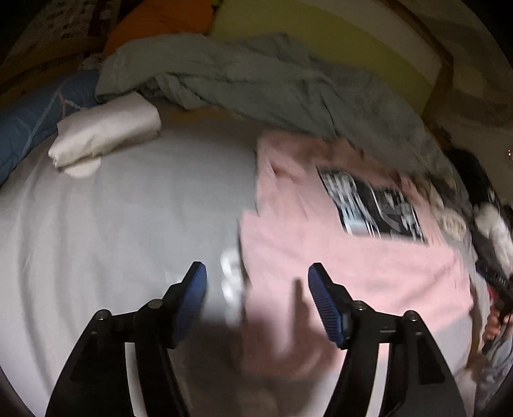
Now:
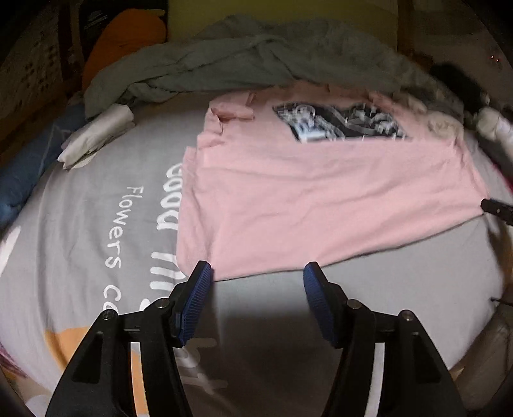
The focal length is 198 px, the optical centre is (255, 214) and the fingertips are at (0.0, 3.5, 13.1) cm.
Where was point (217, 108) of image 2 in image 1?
[274, 160]
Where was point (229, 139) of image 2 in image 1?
[284, 206]
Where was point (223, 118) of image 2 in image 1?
[277, 171]
